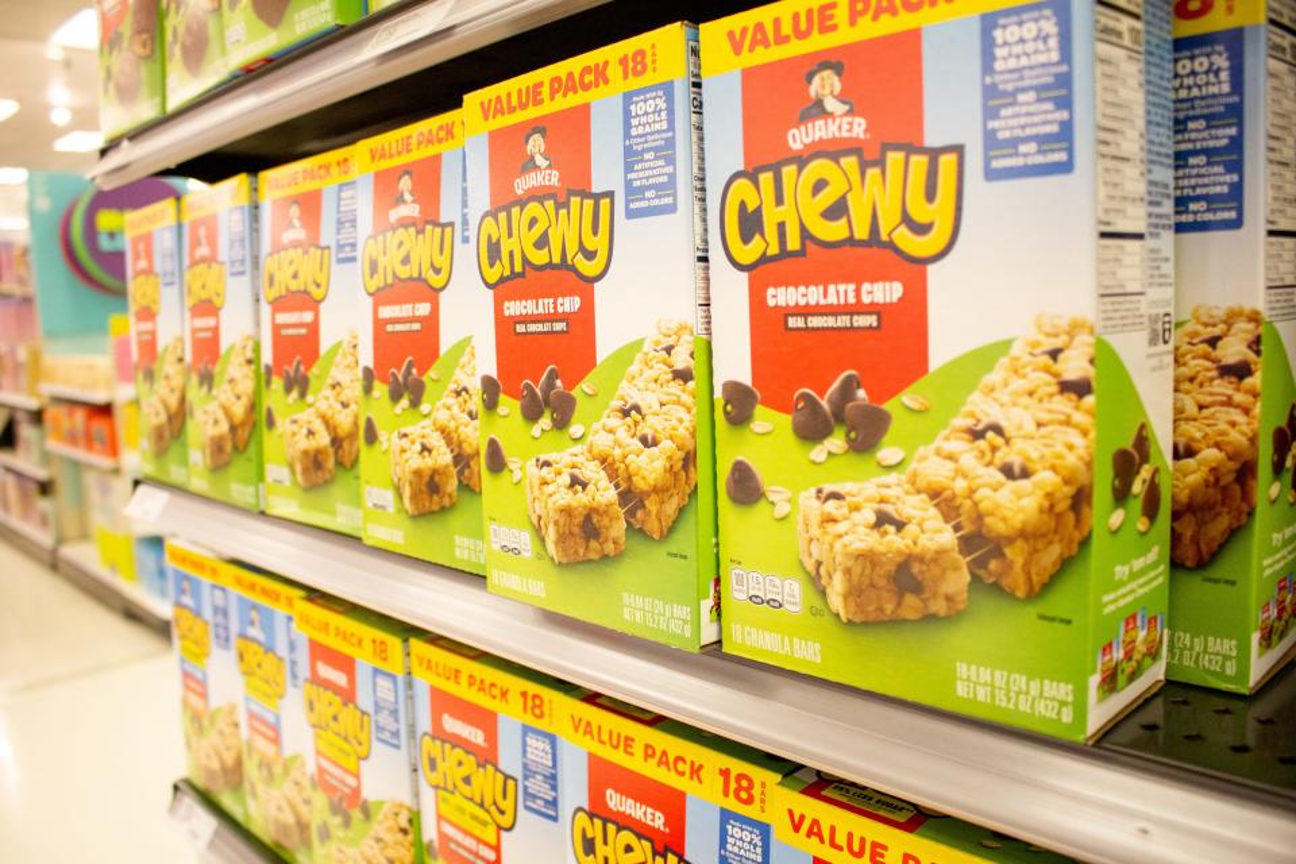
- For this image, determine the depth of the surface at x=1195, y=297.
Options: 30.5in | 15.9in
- 15.9in
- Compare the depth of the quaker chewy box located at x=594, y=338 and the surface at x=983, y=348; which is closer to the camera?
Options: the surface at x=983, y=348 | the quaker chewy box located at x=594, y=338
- the surface at x=983, y=348
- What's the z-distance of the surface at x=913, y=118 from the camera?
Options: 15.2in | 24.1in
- 15.2in
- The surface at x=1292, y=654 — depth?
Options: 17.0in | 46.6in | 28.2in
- 17.0in
